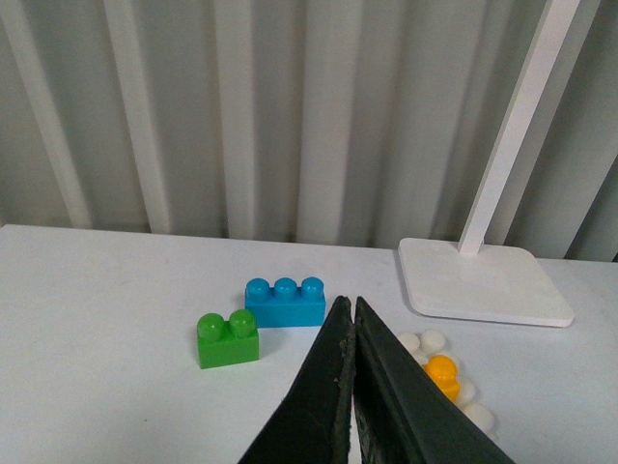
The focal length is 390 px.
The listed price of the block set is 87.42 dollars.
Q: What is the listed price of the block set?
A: 87.42 dollars
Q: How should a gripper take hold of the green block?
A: By its opposite flat sides.
Q: I'd like to know the distance between the yellow block @ [442, 373] and the point at [58, 448]. [cm] Digits only.
A: 35.7
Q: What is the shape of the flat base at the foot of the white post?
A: It is a flat rectangular plate with rounded corners.
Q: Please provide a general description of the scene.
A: Several toy building blocks with rounded studs, including blue and green ones, rest on a pale, flat surface. A white post rises from a flat white base on the right, and a grey panelled backdrop stands behind. Dark, pointed gripper fingers extend into view from the bottom.
